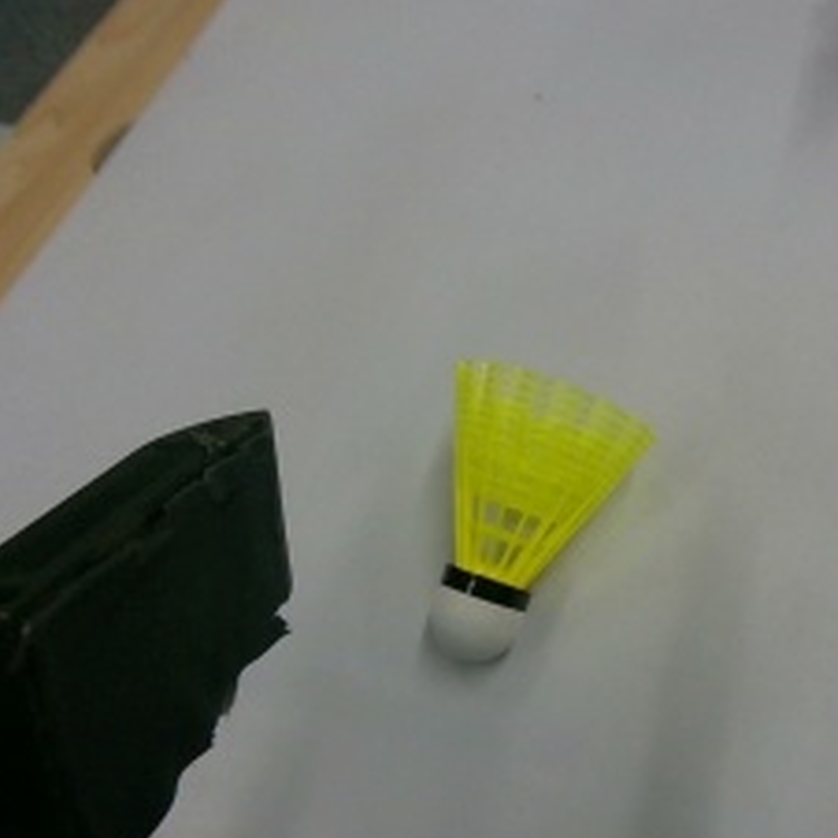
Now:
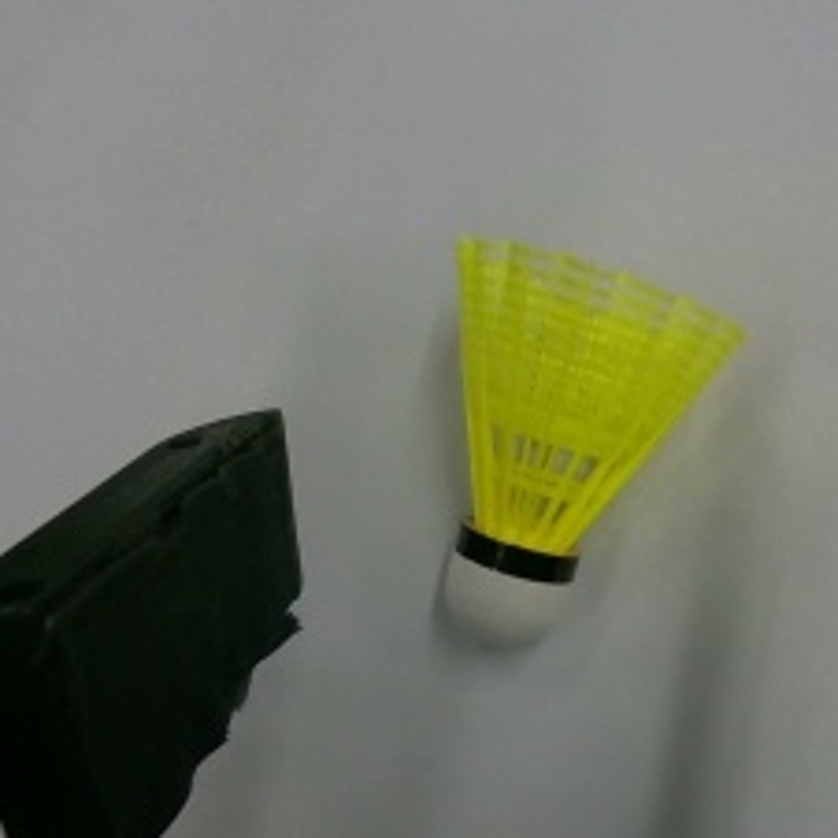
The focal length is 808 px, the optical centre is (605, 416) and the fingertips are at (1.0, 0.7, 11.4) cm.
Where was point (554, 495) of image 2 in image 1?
[510, 540]
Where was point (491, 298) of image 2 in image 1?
[474, 399]
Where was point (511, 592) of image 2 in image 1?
[480, 611]
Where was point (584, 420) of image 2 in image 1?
[533, 486]
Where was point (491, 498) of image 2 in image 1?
[467, 542]
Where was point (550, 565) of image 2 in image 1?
[509, 593]
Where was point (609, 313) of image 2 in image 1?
[550, 408]
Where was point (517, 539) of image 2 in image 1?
[484, 571]
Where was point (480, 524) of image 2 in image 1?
[458, 560]
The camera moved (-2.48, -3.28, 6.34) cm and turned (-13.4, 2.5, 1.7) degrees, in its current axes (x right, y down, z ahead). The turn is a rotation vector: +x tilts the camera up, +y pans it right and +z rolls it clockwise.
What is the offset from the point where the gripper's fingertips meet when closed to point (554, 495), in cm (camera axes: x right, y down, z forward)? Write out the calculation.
Same point in image 1: (510, 540)
Lens distortion: small
Without the rotation = (510, 540) rotated by (13.4, -2.5, -1.7) degrees = (476, 353)
Shift in y = 353 - 495 = -142 px
Pixels from centre = 353 - 416 = -63 px
Depth = (focal length · move down - pixels from centre · move ahead) / shift = (808 · (-3.28) - (-63) · 6.34) / (-142) = (-2650.24 - (-399.42)) / (-142) = -2250.82 / (-142) = 15.9 cm
Right of the camera = (x - centre x) · depth / focal length = (554 - 605) · 15.9 / 808 = -1.0 cm
Down from the camera = (y - centre y) · depth / focal length = (495 - 416) · 15.9 / 808 = 1.6 cm
From the fingertips = (right, down, depth) - fingertips = (-1.0, 1.6, 15.9) - (1.0, 0.7, 11.4) = (-2.0, 0.9, 4.5) cm
Between the fingers? no
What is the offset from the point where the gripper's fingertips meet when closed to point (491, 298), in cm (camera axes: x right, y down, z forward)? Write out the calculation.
Same point in image 1: (474, 399)
Lens distortion: small
Without the rotation = (474, 399) rotated by (13.4, -2.5, -1.7) degrees = (429, 209)
Shift in y = 209 - 298 = -89 px
Pixels from centre = 209 - 416 = -207 px
Depth = (focal length · move down - pixels from centre · move ahead) / shift = (808 · (-3.28) - (-207) · 6.34) / (-89) = (-2650.24 - (-1312.38)) / (-89) = -1337.86 / (-89) = 15.0 cm
Right of the camera = (x - centre x) · depth / focal length = (491 - 605) · 15.0 / 808 = -2.1 cm
Down from the camera = (y - centre y) · depth / focal length = (298 - 416) · 15.0 / 808 = -2.2 cm
From the fingertips = (right, down, depth) - fingertips = (-2.1, -2.2, 15.0) - (1.0, 0.7, 11.4) = (-3.1, -2.9, 3.6) cm
Between the fingers? no
